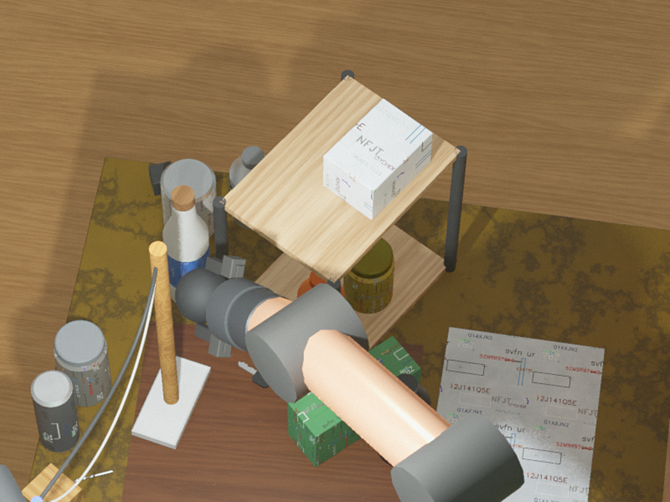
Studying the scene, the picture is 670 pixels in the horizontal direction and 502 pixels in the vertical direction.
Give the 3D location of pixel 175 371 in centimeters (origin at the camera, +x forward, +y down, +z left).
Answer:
(327.2, 15.5, 20.5)

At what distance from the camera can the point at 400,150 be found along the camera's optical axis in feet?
10.333

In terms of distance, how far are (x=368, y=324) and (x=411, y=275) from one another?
9.7 cm

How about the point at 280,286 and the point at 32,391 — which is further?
the point at 280,286

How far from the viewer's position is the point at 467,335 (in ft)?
11.216

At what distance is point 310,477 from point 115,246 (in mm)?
443

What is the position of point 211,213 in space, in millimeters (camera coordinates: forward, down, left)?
(3448, -51, 168)

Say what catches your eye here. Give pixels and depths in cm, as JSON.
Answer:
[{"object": "box", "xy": [377, 159], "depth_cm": 314.2}, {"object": "bottle", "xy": [184, 237], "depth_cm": 330.4}]

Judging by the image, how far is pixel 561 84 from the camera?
4.474m

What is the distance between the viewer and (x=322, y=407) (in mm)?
3258

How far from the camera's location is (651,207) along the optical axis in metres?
4.341

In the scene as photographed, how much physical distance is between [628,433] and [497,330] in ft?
0.752

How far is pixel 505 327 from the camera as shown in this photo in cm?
342.6

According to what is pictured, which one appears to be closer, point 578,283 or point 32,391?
point 32,391

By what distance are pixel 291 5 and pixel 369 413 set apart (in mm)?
1961

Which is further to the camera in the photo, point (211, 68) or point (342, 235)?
point (211, 68)

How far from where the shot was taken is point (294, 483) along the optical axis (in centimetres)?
329.8

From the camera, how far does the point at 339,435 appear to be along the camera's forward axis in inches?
129.17
